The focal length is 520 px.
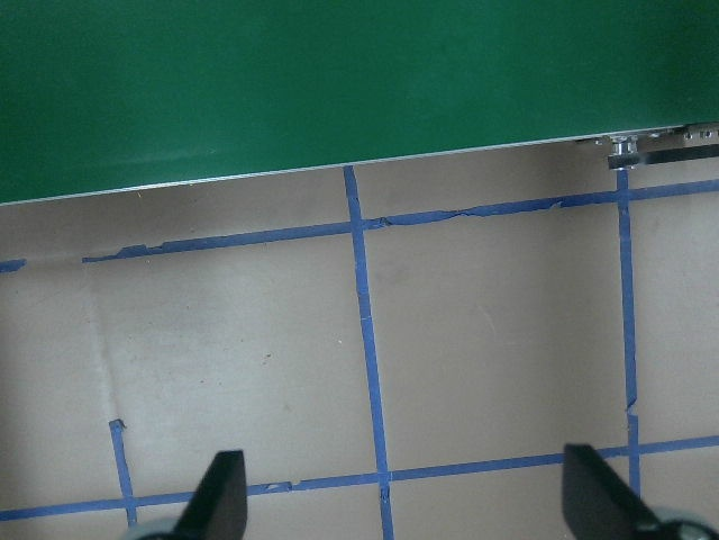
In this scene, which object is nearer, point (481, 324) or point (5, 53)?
point (5, 53)

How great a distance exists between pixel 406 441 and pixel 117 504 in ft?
0.943

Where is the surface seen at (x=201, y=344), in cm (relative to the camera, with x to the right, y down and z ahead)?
(-15.1, 7.0, 48.3)

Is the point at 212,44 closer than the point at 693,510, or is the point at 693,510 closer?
the point at 212,44

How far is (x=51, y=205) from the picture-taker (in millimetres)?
467

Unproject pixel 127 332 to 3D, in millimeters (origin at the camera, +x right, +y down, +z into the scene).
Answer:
(-220, 59, 482)

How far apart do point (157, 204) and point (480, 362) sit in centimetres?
32.9

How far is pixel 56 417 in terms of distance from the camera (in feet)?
1.616

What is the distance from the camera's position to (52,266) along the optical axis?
47.4 centimetres

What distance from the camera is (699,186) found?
0.465 metres

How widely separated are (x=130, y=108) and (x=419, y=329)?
0.299 meters

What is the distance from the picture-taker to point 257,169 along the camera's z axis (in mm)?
386

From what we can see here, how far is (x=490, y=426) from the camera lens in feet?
1.619

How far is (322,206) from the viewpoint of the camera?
18.39 inches

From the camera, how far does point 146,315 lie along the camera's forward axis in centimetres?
48.0

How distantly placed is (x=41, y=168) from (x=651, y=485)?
602mm

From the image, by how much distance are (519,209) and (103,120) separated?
346mm

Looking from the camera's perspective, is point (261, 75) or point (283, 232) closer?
point (261, 75)

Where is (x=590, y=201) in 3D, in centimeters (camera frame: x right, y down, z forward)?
(20.3, -6.0, 46.7)

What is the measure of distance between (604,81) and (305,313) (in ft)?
1.012

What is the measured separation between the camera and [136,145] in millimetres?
383
